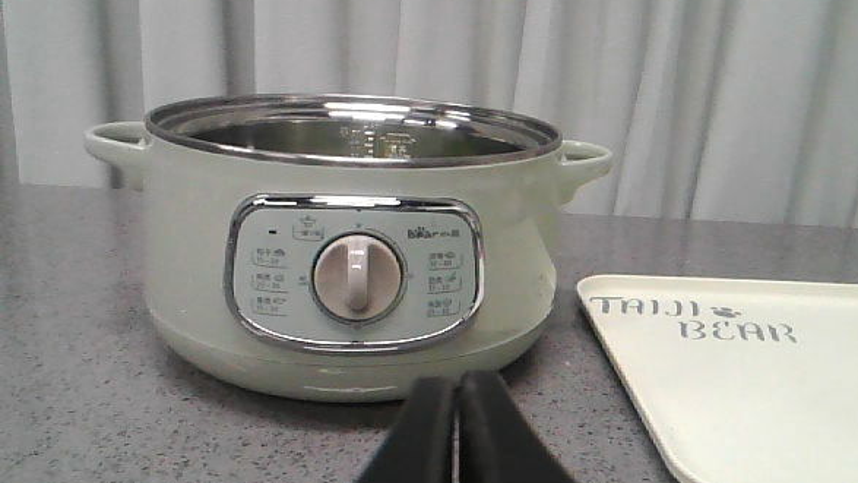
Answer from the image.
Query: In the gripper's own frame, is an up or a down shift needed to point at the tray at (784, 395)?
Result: down
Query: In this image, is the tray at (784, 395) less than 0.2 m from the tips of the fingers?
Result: no
